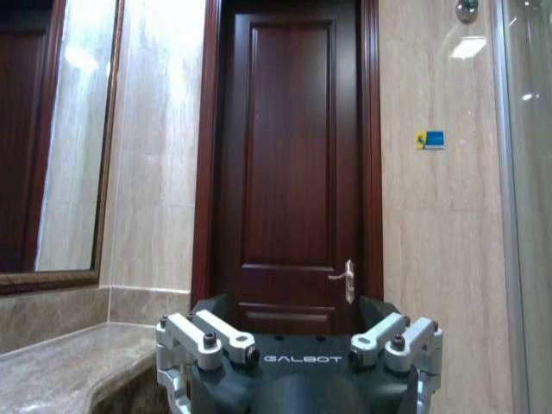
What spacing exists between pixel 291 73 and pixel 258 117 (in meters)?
0.238

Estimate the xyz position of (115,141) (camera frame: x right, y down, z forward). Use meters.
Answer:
(-0.799, -0.254, 1.338)

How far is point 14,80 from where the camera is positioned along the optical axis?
1.445m

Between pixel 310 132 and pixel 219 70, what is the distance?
50.7cm

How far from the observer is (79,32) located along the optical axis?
1406 mm

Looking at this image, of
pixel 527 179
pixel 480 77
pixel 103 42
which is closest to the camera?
pixel 527 179

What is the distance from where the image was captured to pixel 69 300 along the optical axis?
1011 mm

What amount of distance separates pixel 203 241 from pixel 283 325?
463 millimetres

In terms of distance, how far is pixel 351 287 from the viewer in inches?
50.37

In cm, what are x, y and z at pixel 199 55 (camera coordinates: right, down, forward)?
(-40.7, -58.6, 139.8)

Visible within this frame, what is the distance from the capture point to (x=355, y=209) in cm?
132.7

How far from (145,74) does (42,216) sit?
0.703 metres

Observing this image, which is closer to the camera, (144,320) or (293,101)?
(144,320)

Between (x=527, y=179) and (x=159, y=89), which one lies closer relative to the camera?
(x=527, y=179)

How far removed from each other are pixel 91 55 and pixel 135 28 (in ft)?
0.773

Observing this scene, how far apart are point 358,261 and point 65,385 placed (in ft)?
3.592

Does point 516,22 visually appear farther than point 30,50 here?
No

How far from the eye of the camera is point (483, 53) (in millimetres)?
1265

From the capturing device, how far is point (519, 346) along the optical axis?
109.7 cm

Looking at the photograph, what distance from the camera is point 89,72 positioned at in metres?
1.369

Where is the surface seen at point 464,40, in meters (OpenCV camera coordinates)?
(0.847, -0.592, 1.280)

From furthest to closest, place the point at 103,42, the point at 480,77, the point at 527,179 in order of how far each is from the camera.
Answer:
the point at 103,42, the point at 480,77, the point at 527,179

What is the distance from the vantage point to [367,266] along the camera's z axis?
120.1 cm
